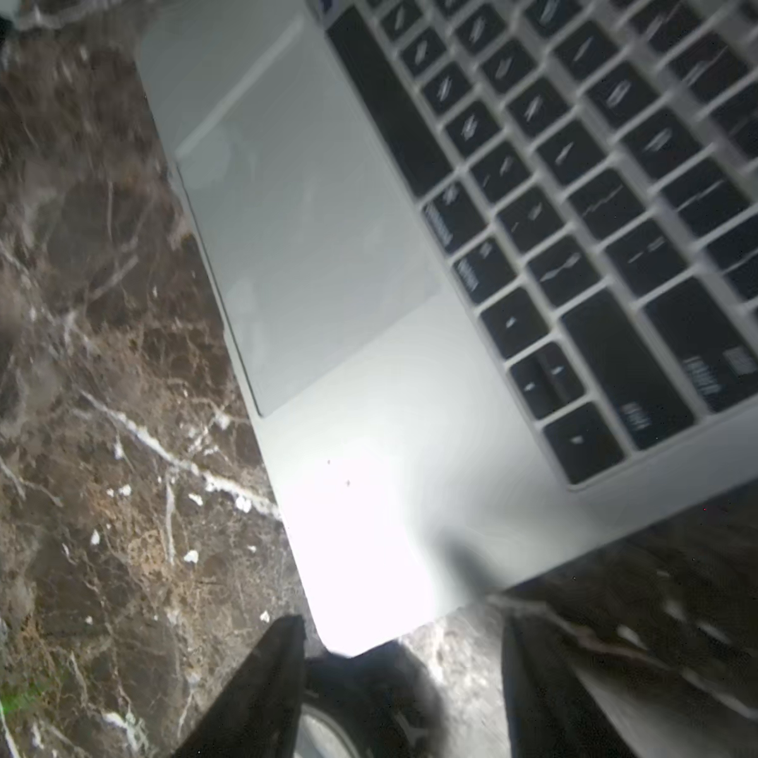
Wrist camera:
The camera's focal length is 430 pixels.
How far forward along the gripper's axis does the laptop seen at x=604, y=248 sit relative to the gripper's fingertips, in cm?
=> 6.6
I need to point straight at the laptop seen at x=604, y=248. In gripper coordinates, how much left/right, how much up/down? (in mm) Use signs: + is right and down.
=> (59, -67)
